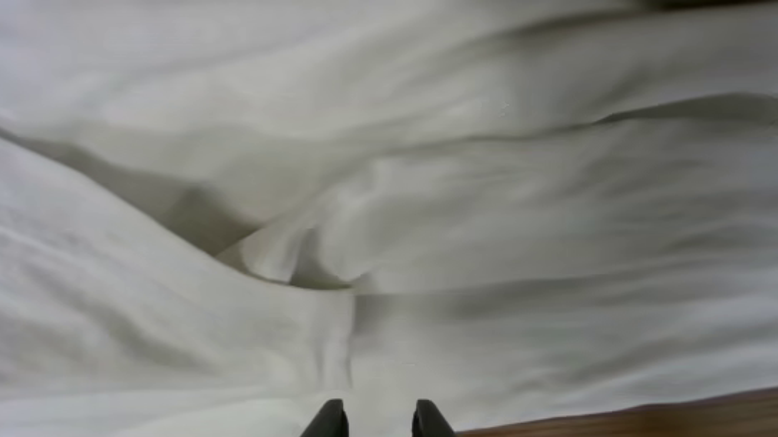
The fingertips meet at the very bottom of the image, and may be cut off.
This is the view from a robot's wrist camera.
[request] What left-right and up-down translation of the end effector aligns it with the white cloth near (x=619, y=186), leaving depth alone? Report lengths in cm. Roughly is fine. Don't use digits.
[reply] right by seven centimetres / up by three centimetres
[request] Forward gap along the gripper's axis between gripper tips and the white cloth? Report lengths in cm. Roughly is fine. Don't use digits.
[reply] six centimetres
